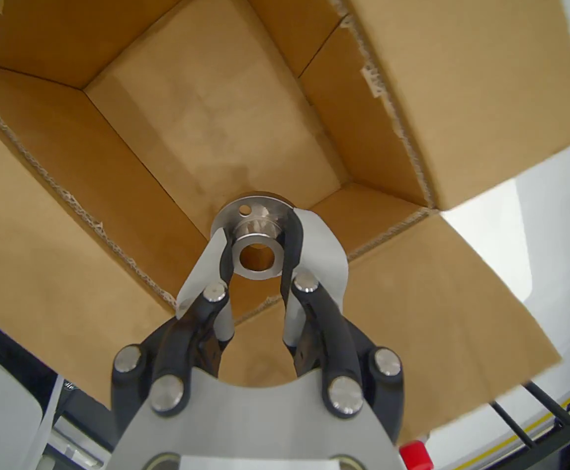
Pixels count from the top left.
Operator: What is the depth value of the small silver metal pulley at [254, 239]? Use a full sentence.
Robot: The scene depth at the small silver metal pulley at [254, 239] is 11.9 cm.
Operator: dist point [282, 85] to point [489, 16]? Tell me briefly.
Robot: The distance from point [282, 85] to point [489, 16] is 20.0 cm.
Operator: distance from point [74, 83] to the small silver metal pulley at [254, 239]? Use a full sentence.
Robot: The vector from point [74, 83] to the small silver metal pulley at [254, 239] has a length of 30.3 cm.
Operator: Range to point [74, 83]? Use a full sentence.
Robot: Seen from the camera, point [74, 83] lies at a depth of 23.1 cm.
